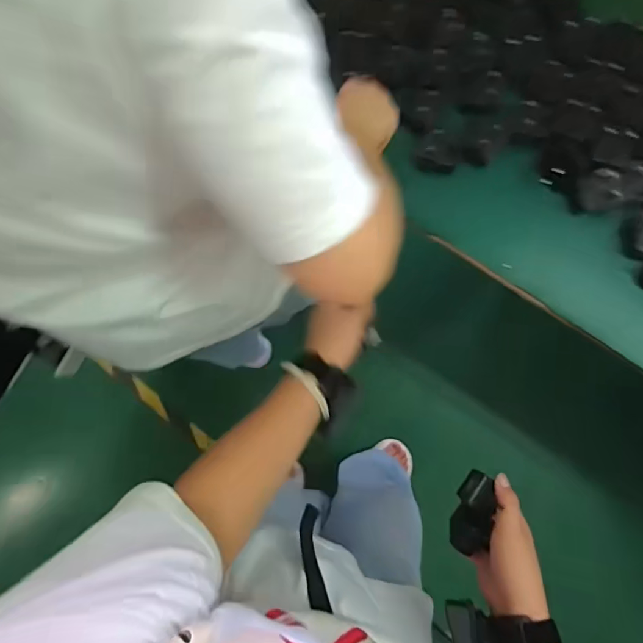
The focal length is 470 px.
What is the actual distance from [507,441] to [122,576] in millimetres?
1449

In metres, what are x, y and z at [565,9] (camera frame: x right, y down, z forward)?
(0.281, -0.359, 0.541)

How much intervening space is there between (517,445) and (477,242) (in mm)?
878

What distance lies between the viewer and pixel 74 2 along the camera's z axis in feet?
0.595

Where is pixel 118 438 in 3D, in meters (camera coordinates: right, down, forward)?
(-0.574, 0.332, 1.333)

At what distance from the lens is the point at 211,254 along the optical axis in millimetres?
444

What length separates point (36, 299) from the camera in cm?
42.3

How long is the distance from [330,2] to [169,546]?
0.615 m

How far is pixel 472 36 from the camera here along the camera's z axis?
1.856 feet

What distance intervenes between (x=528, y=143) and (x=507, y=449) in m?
1.171

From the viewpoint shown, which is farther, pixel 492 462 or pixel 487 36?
pixel 492 462

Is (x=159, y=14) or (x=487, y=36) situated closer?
(x=159, y=14)

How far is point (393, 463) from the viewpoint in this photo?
1.244 meters

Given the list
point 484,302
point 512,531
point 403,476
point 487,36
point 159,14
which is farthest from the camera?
point 484,302

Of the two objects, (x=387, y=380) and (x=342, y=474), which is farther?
(x=387, y=380)

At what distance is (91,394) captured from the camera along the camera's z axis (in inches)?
49.28

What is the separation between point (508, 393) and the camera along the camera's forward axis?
56.72 inches

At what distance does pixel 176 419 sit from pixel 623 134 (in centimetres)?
127.5

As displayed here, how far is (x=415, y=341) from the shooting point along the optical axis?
4.827ft

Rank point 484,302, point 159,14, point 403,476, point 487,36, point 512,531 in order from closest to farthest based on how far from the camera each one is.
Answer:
point 159,14 < point 512,531 < point 487,36 < point 403,476 < point 484,302

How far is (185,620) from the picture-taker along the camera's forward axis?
24.9cm

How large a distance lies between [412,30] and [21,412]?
3.544 ft

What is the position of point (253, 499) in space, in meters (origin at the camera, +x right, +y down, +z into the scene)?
(-0.060, 0.157, 0.415)
